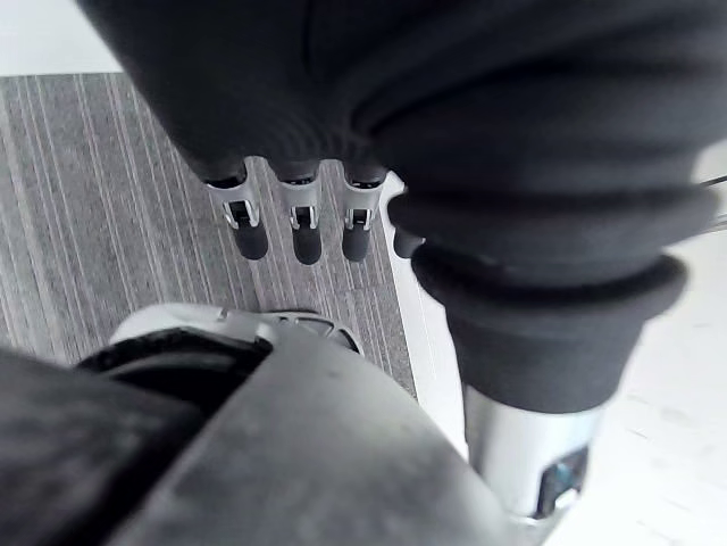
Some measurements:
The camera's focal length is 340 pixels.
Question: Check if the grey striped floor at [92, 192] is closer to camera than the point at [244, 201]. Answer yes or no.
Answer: No.

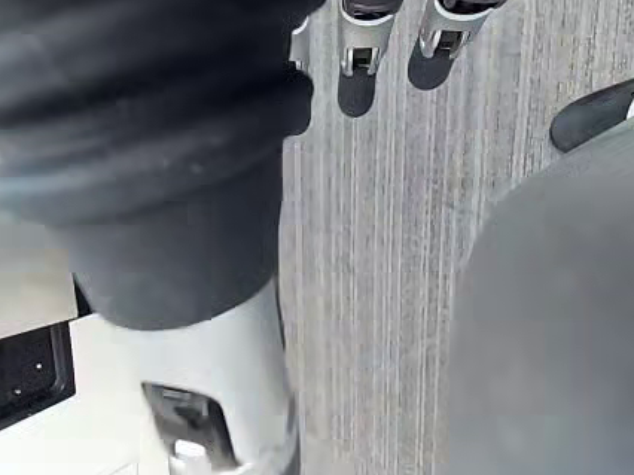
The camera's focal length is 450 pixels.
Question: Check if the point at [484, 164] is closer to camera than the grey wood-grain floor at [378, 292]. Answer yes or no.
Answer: Yes.

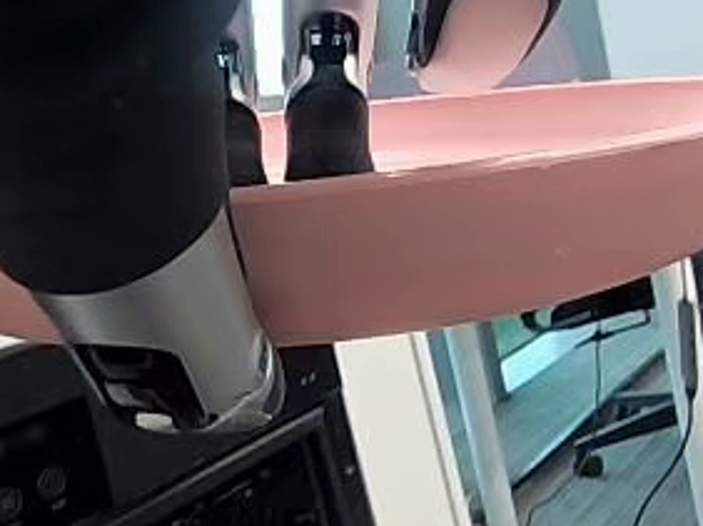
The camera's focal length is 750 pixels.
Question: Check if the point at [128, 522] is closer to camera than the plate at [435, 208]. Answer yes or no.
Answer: No.

